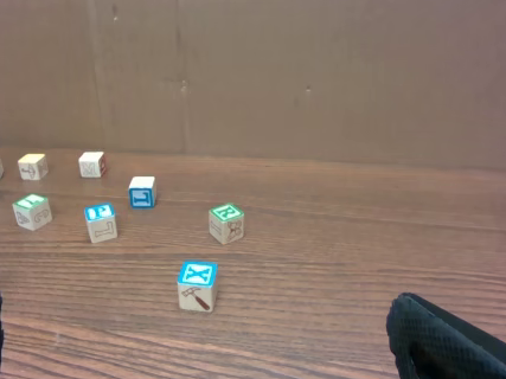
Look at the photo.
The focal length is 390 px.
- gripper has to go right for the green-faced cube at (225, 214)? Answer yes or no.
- Yes
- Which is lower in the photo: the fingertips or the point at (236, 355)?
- In the photo, the point at (236, 355) appears lower than the fingertips.
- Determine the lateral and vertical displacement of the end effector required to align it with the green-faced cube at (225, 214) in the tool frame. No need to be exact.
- You'd move 2 cm to the right and 15 cm down.
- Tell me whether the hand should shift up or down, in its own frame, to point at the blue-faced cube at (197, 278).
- In the gripper's frame, pointing straight at the blue-faced cube at (197, 278) requires the gripper to move down.
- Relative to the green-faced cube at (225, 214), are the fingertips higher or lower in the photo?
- The fingertips are lower in the photo.
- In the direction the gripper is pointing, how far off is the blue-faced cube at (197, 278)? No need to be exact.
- Still 19 cm.
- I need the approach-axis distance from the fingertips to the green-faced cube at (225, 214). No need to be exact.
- 29 cm along the approach axis.
